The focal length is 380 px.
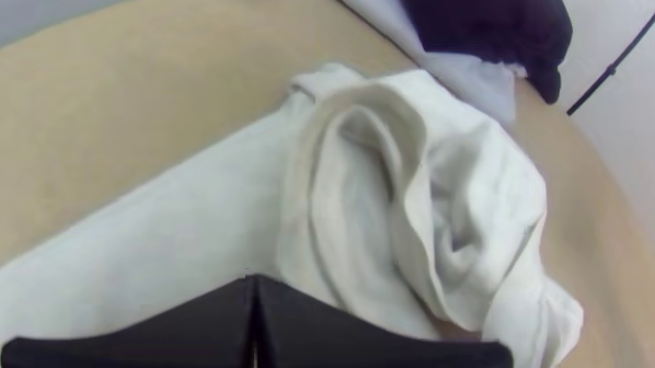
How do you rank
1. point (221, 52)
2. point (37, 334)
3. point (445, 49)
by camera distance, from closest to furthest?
point (37, 334)
point (221, 52)
point (445, 49)

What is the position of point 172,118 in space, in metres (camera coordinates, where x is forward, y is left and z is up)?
(0.192, 0.084, 0.036)

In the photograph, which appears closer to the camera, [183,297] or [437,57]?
[183,297]

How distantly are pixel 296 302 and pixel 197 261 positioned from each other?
9.8 centimetres

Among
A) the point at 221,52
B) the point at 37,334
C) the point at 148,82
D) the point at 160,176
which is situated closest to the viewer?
the point at 37,334

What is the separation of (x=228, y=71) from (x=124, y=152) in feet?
0.292

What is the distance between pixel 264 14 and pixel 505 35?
218mm

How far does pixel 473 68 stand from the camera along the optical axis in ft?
1.007

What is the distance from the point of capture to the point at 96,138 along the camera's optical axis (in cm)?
16.7

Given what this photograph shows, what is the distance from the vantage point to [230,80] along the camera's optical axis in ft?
0.732

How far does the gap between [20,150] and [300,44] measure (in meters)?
0.204

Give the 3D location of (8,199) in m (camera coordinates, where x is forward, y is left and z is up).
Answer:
(0.131, 0.148, -0.007)

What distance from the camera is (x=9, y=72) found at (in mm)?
162

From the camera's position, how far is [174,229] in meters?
0.160

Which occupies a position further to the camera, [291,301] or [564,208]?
[564,208]

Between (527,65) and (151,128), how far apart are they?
0.413 metres

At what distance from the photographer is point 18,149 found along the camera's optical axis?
0.474 feet

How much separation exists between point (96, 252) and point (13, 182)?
0.196 ft

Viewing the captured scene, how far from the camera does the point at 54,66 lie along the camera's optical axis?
0.177 metres

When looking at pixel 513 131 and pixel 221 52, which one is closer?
pixel 221 52

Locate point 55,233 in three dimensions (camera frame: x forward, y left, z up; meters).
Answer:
(0.135, 0.119, -0.023)

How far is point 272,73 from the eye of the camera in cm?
24.0

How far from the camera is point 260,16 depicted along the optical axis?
0.271m
